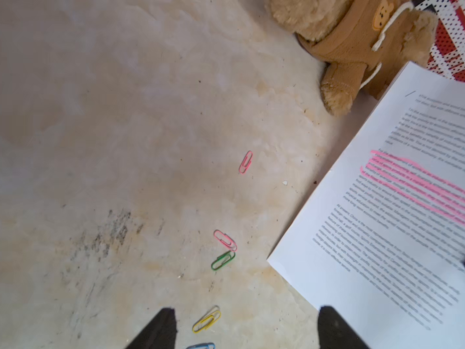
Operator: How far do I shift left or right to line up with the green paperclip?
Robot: Probably 1.6 centimeters to the left.
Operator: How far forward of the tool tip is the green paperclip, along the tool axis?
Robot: 11.3 centimeters in the pointing direction.
